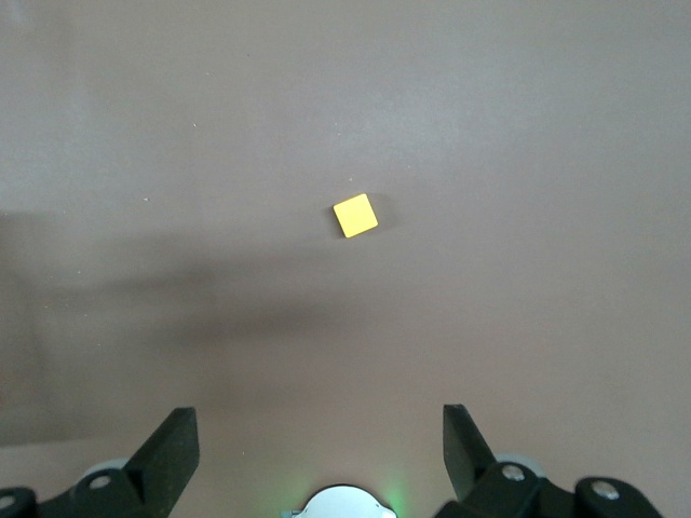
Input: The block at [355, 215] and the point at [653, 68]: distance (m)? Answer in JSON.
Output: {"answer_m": 0.479}
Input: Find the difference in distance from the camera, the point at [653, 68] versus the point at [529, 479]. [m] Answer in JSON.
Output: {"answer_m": 0.496}
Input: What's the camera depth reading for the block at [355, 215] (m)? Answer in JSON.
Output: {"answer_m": 0.609}
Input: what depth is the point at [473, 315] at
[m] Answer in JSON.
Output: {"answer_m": 0.672}
